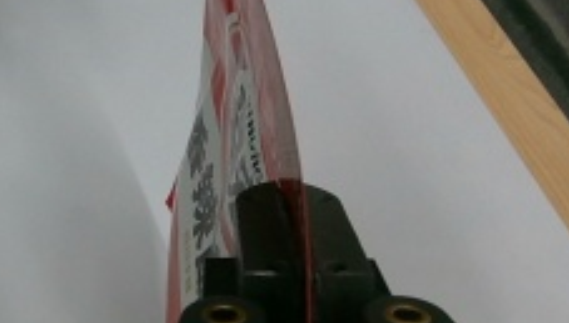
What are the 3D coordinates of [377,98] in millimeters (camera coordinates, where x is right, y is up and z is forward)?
(69, 47, 426)

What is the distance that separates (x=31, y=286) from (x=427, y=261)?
9.91 inches

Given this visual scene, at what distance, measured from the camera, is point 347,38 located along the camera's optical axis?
447mm

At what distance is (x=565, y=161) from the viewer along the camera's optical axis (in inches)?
18.44

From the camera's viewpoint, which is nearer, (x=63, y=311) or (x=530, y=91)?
(x=63, y=311)

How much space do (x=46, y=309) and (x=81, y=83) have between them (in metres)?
0.156

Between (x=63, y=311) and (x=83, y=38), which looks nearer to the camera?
(x=63, y=311)

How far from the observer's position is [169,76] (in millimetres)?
390

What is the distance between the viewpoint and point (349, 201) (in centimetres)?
37.9

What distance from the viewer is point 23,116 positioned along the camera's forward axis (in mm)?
347

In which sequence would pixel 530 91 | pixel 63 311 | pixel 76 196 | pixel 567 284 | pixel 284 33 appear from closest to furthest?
pixel 63 311 < pixel 76 196 < pixel 567 284 < pixel 284 33 < pixel 530 91

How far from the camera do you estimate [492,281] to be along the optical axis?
0.376 metres

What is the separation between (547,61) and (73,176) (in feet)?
4.387

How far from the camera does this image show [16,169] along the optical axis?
330mm

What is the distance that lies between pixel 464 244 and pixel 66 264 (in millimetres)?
263

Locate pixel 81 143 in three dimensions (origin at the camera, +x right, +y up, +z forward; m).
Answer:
(-0.134, 0.012, 0.348)

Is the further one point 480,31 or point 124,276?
point 480,31

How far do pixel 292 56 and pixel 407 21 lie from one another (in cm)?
11.3

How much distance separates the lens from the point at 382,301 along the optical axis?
0.075m

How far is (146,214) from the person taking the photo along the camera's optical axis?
33.7cm

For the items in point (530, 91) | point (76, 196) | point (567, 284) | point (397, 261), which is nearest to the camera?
point (76, 196)

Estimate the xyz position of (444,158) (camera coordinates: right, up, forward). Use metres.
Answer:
(0.117, 0.001, 0.415)

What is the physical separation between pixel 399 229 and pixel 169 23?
22.6 cm
